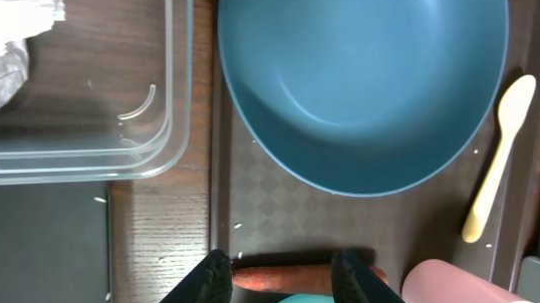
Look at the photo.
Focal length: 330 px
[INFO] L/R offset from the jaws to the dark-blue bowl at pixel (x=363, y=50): 0.065 m right
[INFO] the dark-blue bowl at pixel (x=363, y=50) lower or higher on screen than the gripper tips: higher
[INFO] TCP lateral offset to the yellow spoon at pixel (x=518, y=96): 0.216 m right
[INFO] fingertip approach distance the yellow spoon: 0.212 m
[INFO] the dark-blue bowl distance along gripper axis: 0.186 m
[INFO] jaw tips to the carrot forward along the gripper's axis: 0.106 m
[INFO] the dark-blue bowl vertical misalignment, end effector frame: 0.032 m up
